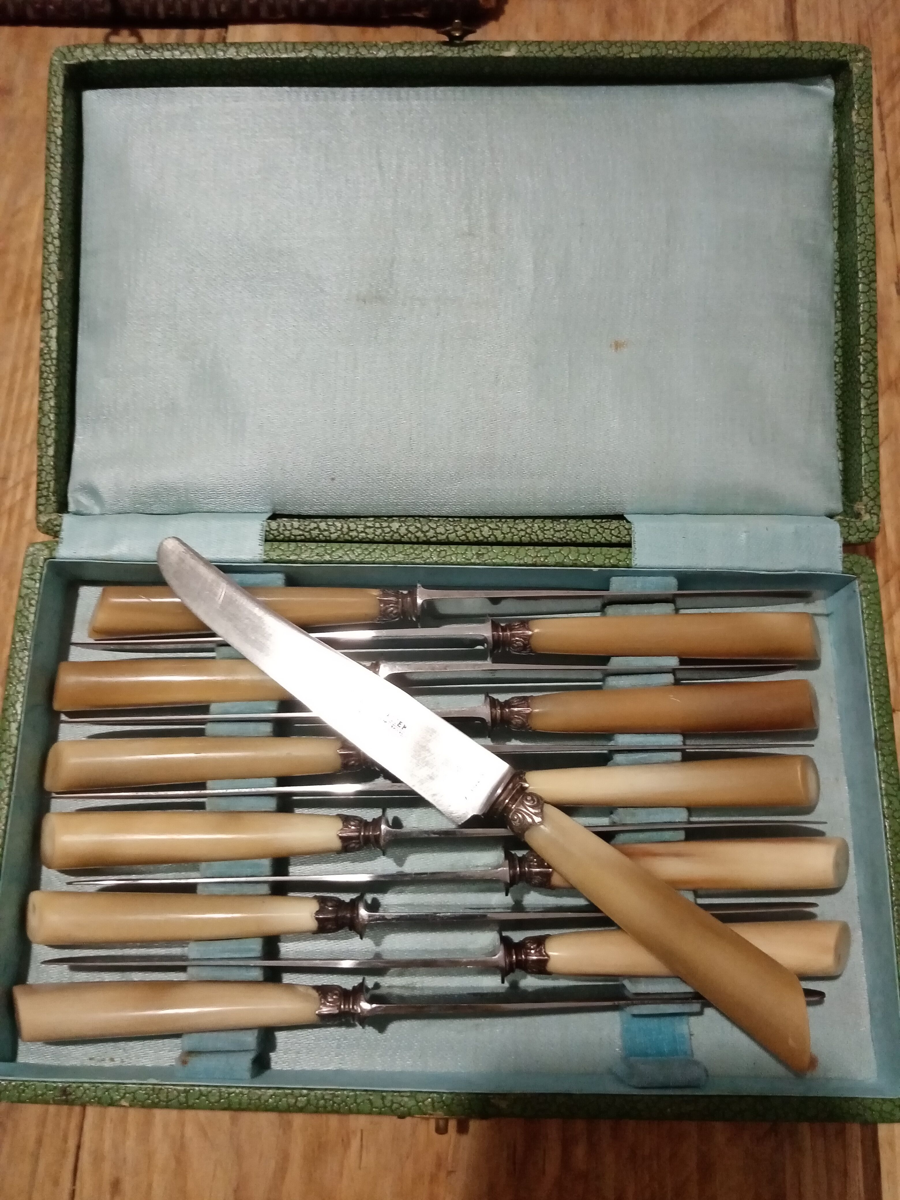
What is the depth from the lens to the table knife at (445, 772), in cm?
25.1
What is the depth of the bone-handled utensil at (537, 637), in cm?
27.9
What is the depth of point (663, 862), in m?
0.253
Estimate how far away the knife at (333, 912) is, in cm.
25.8
